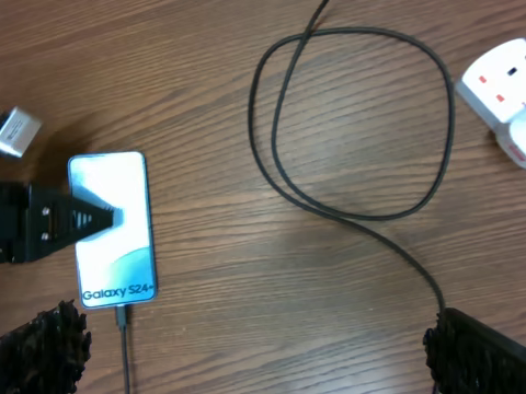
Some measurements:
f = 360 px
Q1. how far is the phone off the gripper centerline, left or right?
A1. left by 161 mm

Q2. how far is the white adapter off the gripper centerline, left or right?
A2. right by 217 mm

Q3. Advance the TCP 570 mm along its approach direction: would it remain short of the phone?
A3. no

Q4. How far does the hand need to go straight ahead to be even with the white adapter?
A4. 248 mm

Q5. What vertical correction in the tool frame aligns the tool tip with the white adapter?
A5. up by 28 mm

